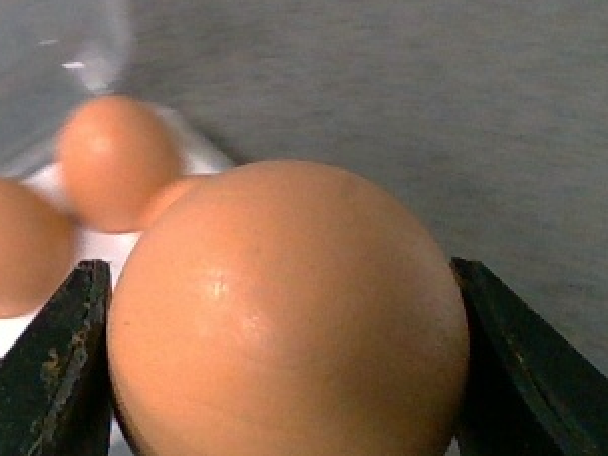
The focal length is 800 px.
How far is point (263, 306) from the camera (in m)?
0.078
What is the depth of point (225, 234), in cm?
8.3
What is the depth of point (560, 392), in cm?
7.4
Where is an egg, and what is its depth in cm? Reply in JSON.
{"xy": [285, 332], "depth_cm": 7.7}
